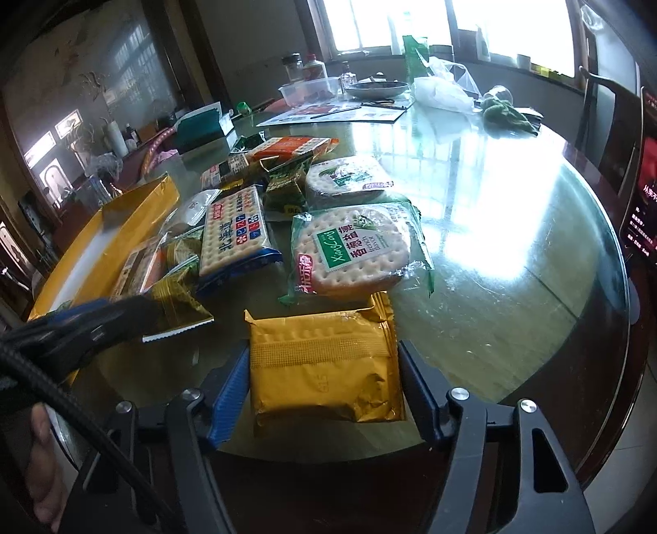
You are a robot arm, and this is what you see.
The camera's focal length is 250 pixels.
(1) Depth check: which is nearer the camera, pixel (189, 163) or pixel (234, 265)?
Solution: It looks like pixel (234, 265) is nearer.
(2) Would pixel (454, 297) be more than 40 centimetres from the camera in this shot?
Solution: No.
(3) How much extra depth does pixel (254, 135) have over pixel (154, 290)? (in cm)
Solution: Close to 22.0 centimetres.
(4) Is pixel (404, 488) nearer the camera than pixel (443, 138) is?
Solution: Yes.
(5) Measure pixel (454, 297) to pixel (189, 163), straight line. (in cm)
Solution: I get 56.9 centimetres.
(6) How far is pixel (254, 135) from pixel (234, 265)? (in cm)
Solution: About 30.7 centimetres.
